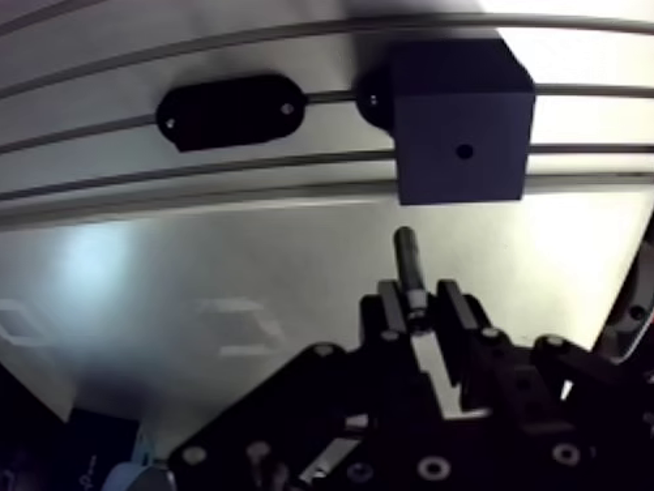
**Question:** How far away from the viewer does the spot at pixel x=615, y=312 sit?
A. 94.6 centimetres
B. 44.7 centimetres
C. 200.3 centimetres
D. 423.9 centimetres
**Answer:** B

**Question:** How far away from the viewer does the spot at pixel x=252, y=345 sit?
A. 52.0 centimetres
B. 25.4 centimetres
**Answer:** A

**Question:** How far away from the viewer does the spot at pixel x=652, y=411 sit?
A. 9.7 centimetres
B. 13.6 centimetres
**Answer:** A

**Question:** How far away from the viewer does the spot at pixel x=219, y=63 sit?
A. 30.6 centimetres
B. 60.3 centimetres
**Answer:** A

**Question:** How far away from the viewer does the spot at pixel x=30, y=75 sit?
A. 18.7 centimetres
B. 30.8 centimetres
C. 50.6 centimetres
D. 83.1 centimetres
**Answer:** B

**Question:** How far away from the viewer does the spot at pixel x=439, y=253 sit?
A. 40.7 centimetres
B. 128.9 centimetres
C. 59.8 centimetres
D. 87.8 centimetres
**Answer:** A

